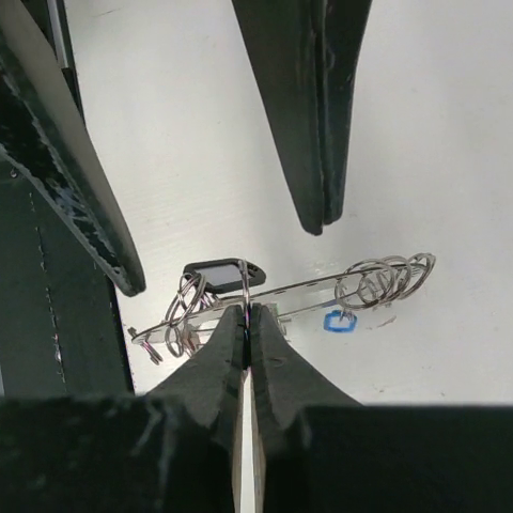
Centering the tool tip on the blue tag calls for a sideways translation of 74 millimetres to the right.
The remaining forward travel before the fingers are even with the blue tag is 132 millimetres.
